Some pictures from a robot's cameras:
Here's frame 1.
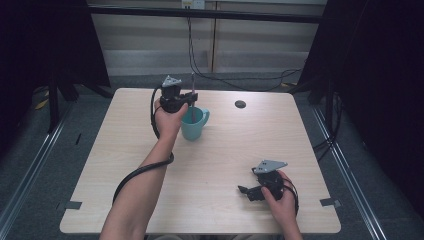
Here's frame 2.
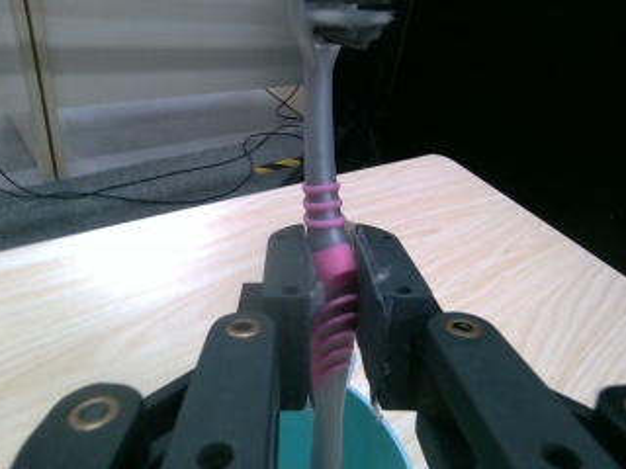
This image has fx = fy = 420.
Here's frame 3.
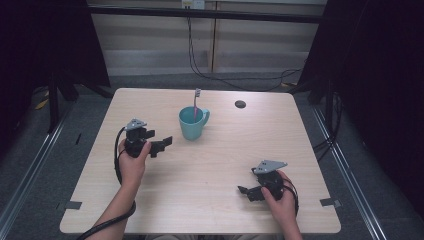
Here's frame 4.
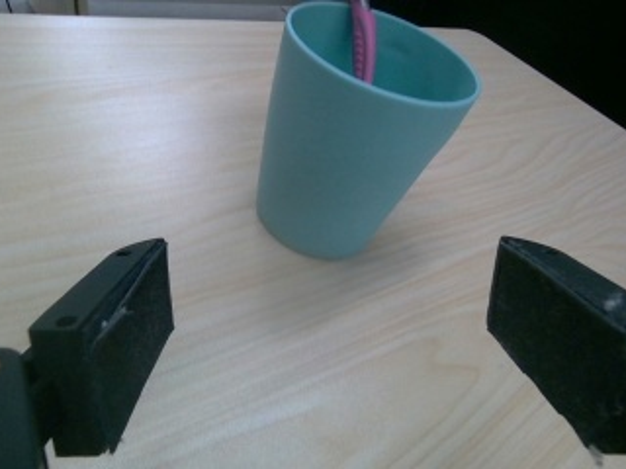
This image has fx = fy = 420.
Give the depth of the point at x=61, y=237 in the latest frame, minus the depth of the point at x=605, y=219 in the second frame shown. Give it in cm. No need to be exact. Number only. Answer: -73
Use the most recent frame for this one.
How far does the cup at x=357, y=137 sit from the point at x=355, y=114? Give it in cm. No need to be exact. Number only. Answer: 1
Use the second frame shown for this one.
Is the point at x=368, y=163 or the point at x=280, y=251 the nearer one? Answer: point at x=280, y=251
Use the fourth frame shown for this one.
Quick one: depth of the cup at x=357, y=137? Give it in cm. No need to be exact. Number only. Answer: 16
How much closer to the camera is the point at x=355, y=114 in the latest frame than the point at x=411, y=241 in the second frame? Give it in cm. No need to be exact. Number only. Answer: 26
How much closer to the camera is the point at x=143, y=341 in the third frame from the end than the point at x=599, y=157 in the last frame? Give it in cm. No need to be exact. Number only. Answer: 17
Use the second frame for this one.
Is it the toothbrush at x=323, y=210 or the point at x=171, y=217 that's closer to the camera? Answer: toothbrush at x=323, y=210
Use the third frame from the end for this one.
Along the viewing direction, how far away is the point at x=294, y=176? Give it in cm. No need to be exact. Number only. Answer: 158
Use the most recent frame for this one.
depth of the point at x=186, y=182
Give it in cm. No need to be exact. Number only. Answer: 23
